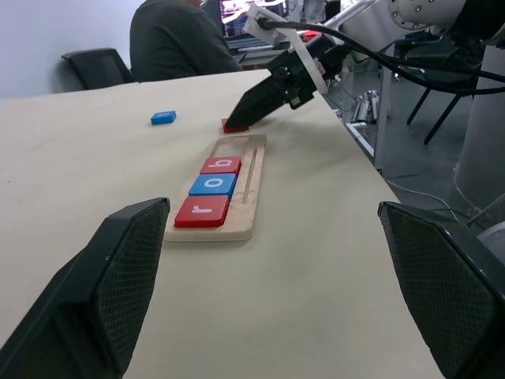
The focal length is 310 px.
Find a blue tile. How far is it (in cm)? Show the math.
Pixel: (209, 183)
Endpoints: (194, 184), (235, 185)
Apparent size = √((235 − 194)² + (185 − 184)²) = 41 px
True size ≈ 3.1 cm
Depth = focal length × true size / apparent size = 310 × 3.1 / 41 = 23.4 cm
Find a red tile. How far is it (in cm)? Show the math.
Pixel: (200, 211)
Endpoints: (179, 211), (226, 211)
Apparent size = 226 − 179 = 47 px
True size ≈ 3.1 cm
Depth = focal length × true size / apparent size = 310 × 3.1 / 47 = 20.4 cm
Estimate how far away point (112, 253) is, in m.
0.064
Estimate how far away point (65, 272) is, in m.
0.061
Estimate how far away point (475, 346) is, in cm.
6.0
